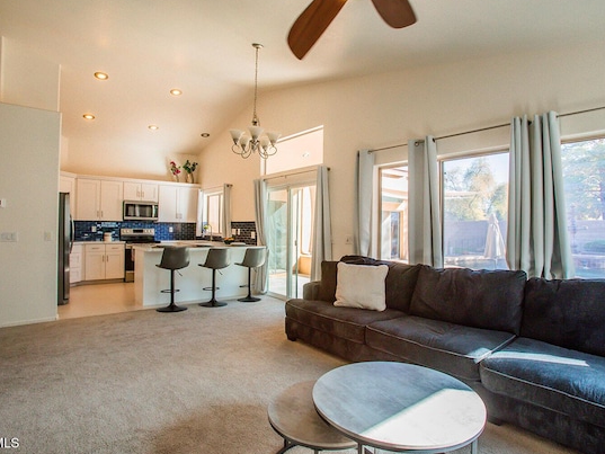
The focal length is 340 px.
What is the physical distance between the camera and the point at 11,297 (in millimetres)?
4288

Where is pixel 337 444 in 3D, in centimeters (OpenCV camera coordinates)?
(16, 99, 156)

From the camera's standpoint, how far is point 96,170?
25.3ft

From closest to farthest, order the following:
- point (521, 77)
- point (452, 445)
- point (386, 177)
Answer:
1. point (452, 445)
2. point (521, 77)
3. point (386, 177)

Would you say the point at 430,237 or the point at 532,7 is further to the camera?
the point at 430,237

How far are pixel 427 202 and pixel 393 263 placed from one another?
0.77m

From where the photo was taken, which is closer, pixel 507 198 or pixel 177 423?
pixel 177 423

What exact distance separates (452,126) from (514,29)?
1.00 meters

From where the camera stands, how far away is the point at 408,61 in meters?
3.85

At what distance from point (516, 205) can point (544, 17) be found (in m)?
1.51

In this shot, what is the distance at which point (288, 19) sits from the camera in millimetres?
3556

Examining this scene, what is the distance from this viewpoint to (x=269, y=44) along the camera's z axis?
4143mm

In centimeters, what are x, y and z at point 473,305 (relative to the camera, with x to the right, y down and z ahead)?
(147, 68, 294)

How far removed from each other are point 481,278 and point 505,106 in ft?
5.56

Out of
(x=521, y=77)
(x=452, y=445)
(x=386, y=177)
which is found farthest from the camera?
(x=386, y=177)

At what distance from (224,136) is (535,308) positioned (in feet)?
22.0

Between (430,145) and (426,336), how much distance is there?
2.10 m

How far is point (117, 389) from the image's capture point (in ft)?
8.82

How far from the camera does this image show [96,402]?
2.47m

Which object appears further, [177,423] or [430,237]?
[430,237]

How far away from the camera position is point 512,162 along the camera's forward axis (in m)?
3.11

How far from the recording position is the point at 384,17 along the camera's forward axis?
2225 mm

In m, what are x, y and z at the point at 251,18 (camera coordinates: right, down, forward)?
(-0.54, -2.23, 3.62)
